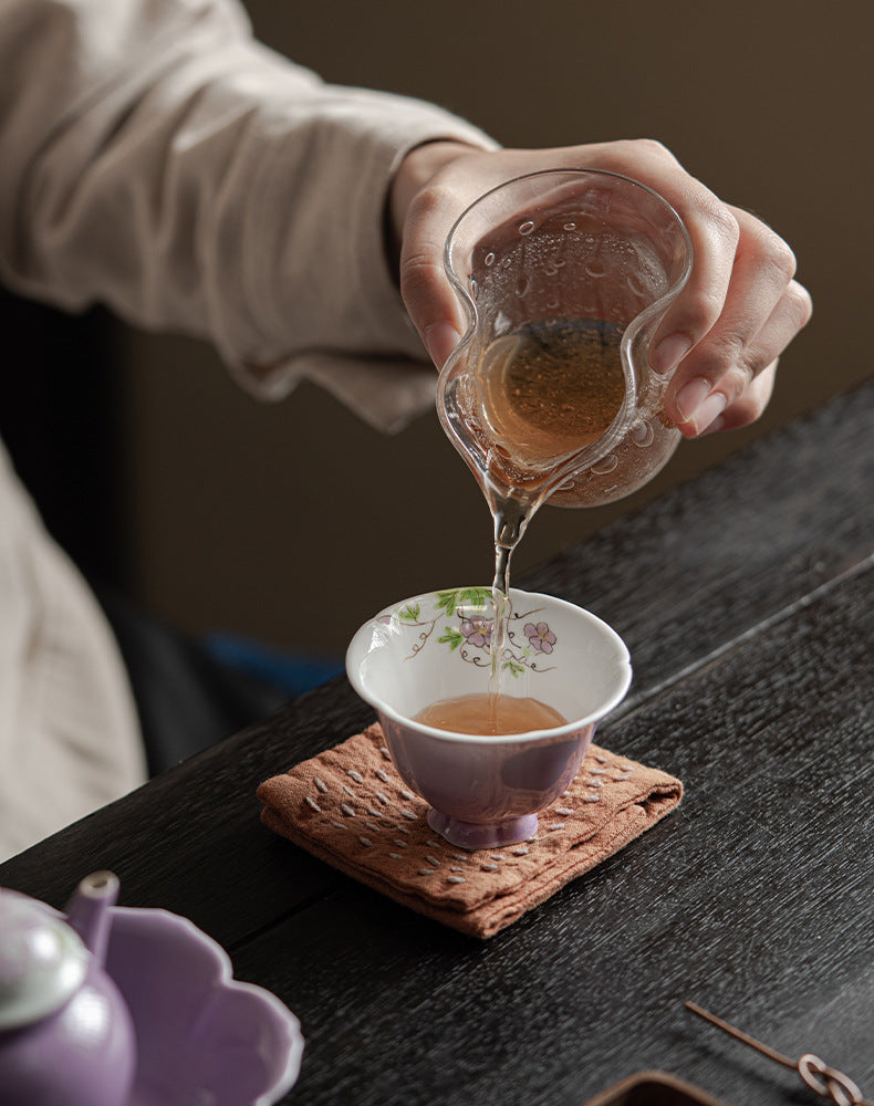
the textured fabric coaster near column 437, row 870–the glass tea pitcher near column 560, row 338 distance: 15.0 centimetres
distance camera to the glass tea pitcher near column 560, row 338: 54.8 centimetres
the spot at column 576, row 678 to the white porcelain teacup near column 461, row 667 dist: 3.3 centimetres
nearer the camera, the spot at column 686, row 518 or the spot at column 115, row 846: the spot at column 115, row 846
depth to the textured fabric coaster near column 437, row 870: 50.3 centimetres
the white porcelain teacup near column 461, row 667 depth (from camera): 53.9 centimetres
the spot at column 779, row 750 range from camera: 55.8 centimetres
